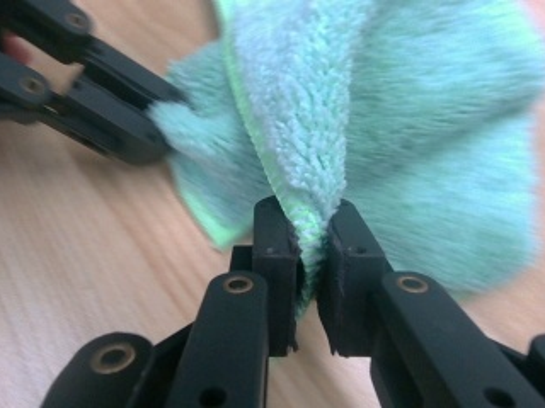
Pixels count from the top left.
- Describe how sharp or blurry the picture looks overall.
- Rather blurry and soft
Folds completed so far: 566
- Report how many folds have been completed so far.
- 566 folds
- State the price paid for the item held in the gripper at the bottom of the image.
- Can't tell from the photo
- Is it the case that the surface at (540, 235) is closer to the camera than the surface at (297, 60)?
- No.
- Depth to the cloth near (419, 128), please.
- 117 mm.
- is the surface at (72, 247) more distant from the lens than the surface at (62, 84)
- No.
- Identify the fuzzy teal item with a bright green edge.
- A cloth, possibly a towel
